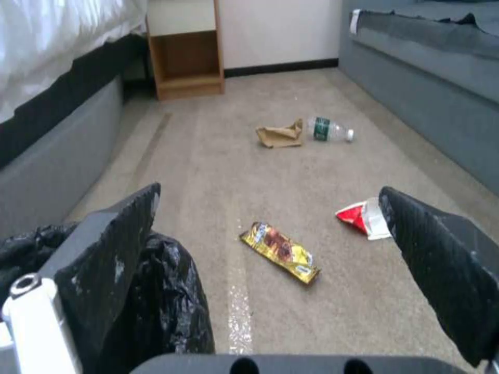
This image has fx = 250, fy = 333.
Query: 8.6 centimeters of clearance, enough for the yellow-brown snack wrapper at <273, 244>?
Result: Yes.
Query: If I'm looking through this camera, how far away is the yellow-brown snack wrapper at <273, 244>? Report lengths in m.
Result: 0.605 meters.
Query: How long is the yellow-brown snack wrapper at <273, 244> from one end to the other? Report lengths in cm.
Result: 19.0 centimeters.
